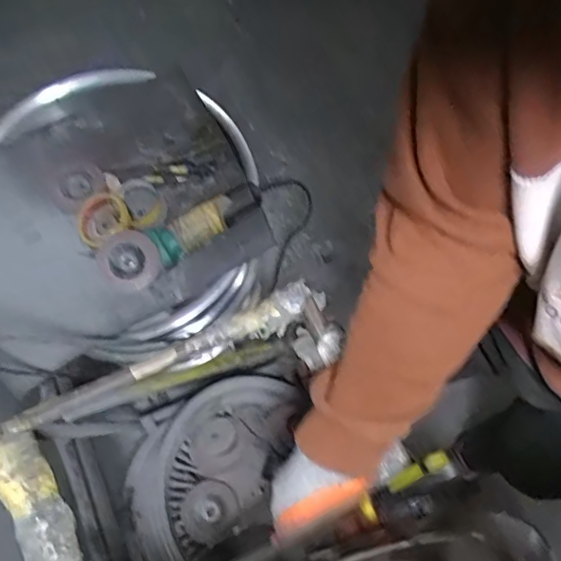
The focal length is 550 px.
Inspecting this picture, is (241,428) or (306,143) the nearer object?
(241,428)

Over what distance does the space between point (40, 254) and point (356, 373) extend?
0.64 m

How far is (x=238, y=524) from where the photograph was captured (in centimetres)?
84.4

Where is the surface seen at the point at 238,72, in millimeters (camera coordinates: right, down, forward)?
(-105, -515, 1371)

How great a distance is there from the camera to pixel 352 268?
4.114ft

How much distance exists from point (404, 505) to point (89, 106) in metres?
0.77

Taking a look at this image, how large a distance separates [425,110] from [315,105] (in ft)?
4.24

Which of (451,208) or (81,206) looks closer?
(451,208)

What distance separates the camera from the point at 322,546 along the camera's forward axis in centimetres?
54.0

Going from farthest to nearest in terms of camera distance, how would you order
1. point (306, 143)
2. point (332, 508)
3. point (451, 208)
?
point (306, 143) > point (332, 508) > point (451, 208)

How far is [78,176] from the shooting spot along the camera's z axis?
881 millimetres

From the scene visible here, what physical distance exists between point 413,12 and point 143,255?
4.086 ft

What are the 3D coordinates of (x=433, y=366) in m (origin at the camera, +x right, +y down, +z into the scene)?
(0.114, 0.064, 0.411)

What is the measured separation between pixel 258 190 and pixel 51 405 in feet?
1.49

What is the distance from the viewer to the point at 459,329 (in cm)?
39.6

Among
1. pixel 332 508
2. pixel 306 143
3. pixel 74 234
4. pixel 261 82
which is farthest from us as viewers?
pixel 306 143

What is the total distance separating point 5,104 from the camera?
152.3 centimetres

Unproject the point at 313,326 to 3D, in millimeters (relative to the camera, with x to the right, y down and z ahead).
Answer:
(32, 45, 539)

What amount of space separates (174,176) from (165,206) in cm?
5.5

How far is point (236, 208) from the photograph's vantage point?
84.3 cm

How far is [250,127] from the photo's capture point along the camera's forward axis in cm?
141.7

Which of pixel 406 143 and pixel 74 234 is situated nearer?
pixel 406 143

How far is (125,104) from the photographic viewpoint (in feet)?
3.09
